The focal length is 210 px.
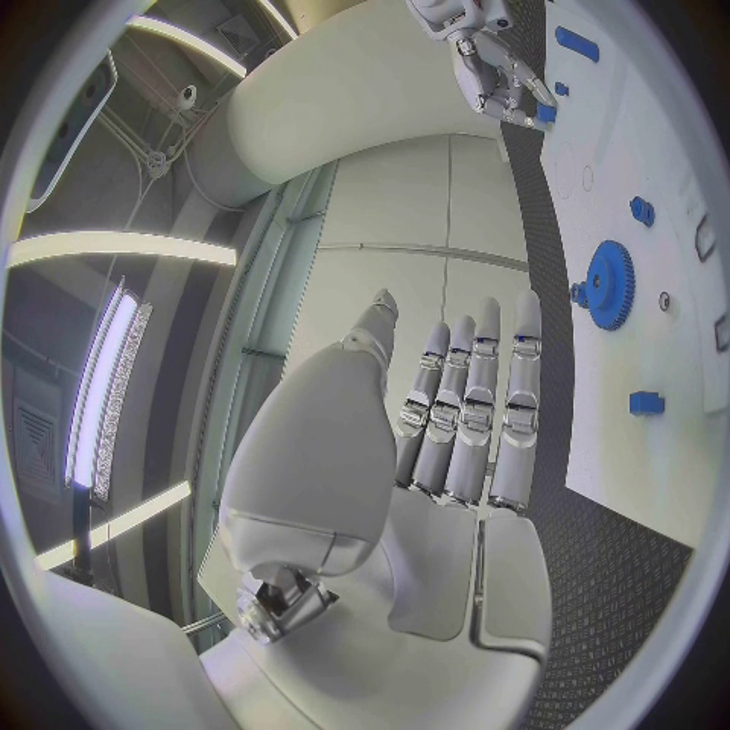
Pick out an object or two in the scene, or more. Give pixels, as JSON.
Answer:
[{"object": "blue gear", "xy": [609, 283]}]

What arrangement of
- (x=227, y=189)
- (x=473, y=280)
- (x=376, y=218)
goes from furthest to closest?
1. (x=227, y=189)
2. (x=376, y=218)
3. (x=473, y=280)

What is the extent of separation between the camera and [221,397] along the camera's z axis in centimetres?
155.5

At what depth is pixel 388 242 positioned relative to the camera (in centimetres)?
112.2

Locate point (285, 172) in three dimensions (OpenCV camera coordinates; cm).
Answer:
(-70.3, -132.9, 136.4)

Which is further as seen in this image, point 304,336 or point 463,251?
point 304,336

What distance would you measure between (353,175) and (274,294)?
109.4 cm

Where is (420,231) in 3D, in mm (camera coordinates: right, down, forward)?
(301, -630, 1067)

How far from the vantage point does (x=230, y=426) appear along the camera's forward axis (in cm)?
165.7

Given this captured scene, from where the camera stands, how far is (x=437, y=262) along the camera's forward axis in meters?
1.007

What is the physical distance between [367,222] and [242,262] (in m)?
1.204

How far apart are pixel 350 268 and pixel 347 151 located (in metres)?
0.828

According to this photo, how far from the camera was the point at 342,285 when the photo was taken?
1166 millimetres

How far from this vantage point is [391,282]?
106.9 cm

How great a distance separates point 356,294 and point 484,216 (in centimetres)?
84.3

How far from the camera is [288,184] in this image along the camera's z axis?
1774 millimetres

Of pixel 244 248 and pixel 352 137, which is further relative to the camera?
pixel 244 248

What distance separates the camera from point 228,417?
1.638m
